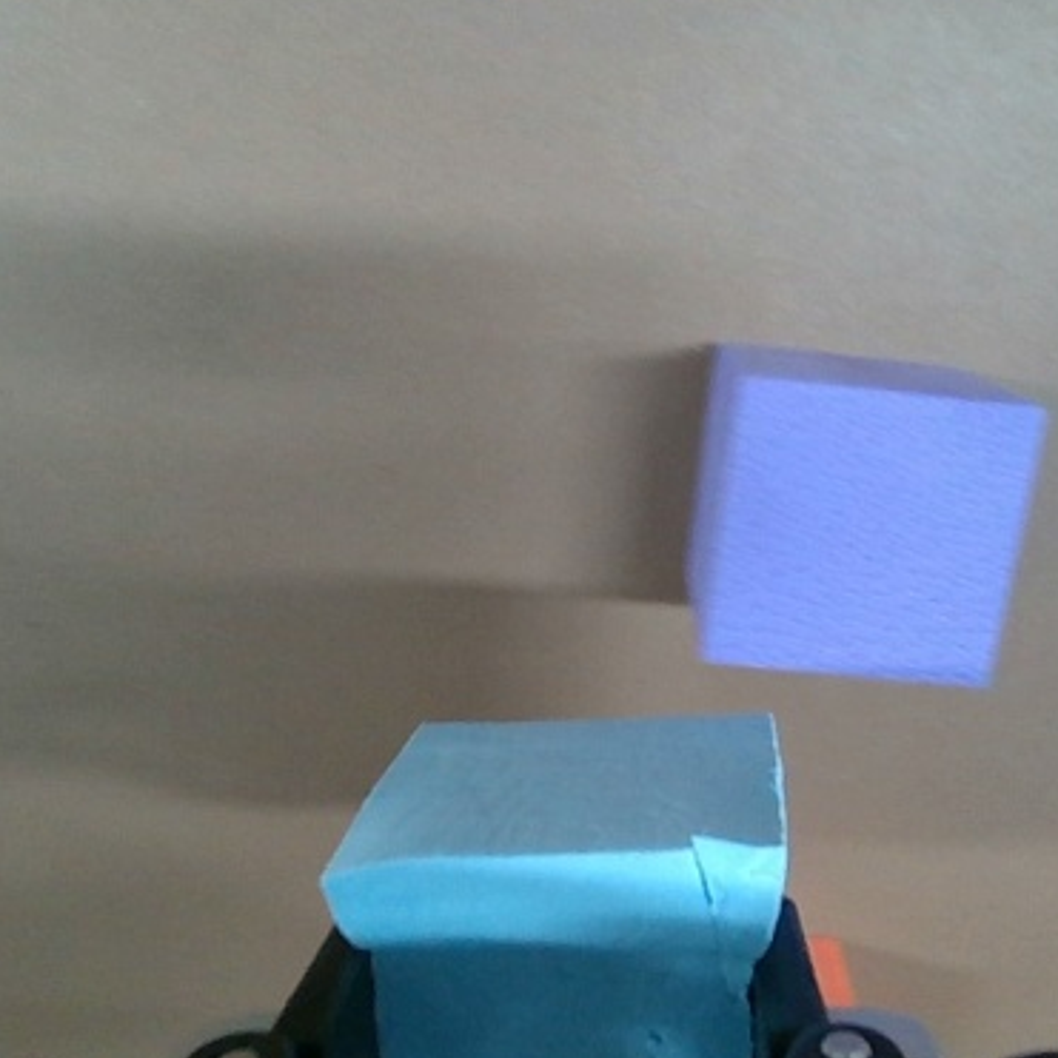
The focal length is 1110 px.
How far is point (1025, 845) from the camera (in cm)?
30.4
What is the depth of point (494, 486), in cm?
27.1
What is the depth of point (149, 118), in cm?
24.5
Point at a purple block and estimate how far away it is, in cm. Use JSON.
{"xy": [868, 486], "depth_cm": 21.2}
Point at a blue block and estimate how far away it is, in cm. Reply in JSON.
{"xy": [557, 891], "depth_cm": 14.2}
